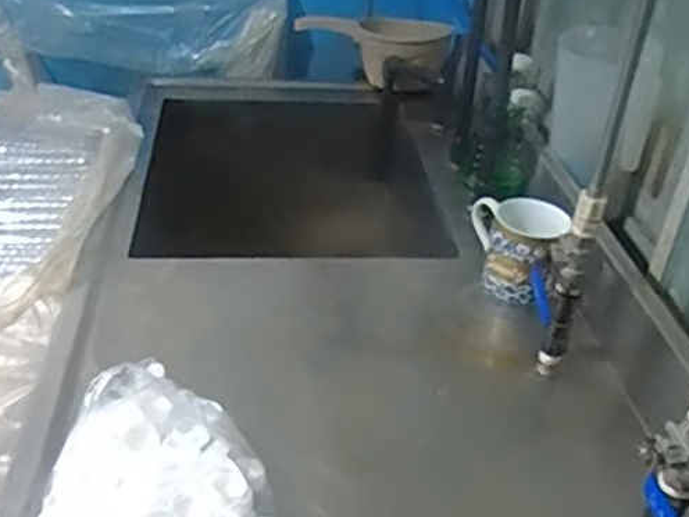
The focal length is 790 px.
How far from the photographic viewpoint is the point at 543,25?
1.392 meters

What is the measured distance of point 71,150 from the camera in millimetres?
1152

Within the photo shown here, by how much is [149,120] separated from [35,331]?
1.494 feet

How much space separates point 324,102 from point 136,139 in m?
0.419

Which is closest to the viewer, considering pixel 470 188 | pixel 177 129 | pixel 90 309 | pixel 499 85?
pixel 90 309

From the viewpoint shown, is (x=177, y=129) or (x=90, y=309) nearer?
(x=90, y=309)

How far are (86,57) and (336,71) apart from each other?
503mm

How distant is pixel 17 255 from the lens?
1110 mm

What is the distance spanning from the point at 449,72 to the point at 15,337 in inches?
33.00

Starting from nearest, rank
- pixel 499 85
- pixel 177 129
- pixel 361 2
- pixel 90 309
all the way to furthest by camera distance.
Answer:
pixel 90 309, pixel 499 85, pixel 177 129, pixel 361 2

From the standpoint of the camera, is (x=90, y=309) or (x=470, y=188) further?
(x=470, y=188)

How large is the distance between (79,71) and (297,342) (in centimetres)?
87.8

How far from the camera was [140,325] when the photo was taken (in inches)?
34.17

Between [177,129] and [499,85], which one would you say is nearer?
[499,85]

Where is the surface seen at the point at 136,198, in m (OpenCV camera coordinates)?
(-0.282, -0.082, 1.072)

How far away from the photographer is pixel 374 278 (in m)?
1.025

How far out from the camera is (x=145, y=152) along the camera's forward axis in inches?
44.60

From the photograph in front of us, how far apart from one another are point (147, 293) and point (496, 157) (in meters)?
0.493

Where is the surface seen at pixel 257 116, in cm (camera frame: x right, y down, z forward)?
(-15.5, -25.4, 140.9)

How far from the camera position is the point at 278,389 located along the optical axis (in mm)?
921

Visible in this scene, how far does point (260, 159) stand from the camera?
1.428m

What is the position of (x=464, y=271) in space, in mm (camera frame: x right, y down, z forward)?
(155, 17, 1022)

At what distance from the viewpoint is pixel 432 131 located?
1.324 m
